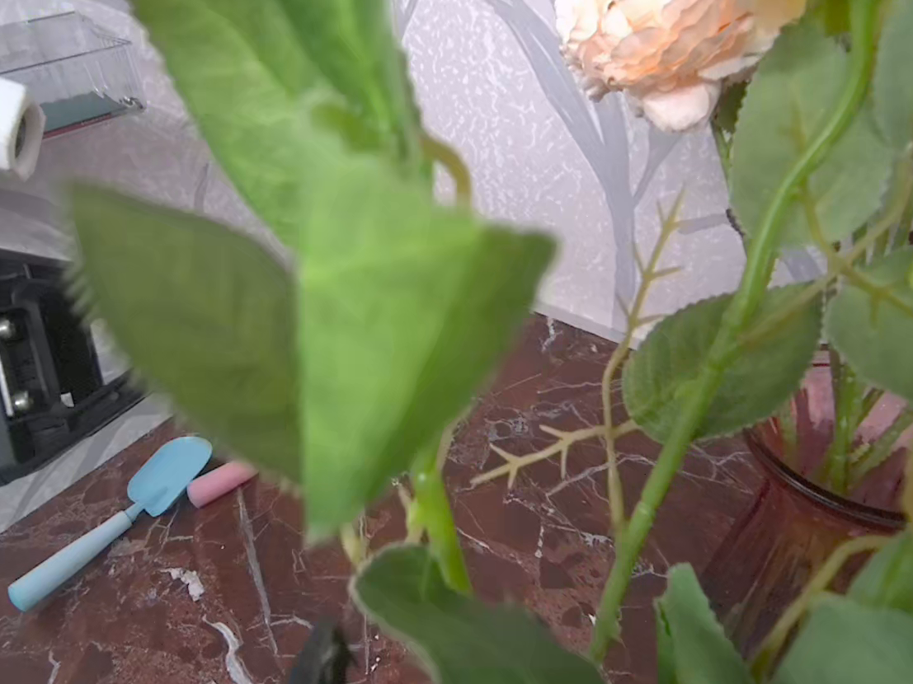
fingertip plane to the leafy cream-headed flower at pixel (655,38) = 0.192 m
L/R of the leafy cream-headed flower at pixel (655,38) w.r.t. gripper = right
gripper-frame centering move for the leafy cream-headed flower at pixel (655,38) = right 0.093 m, up 0.083 m
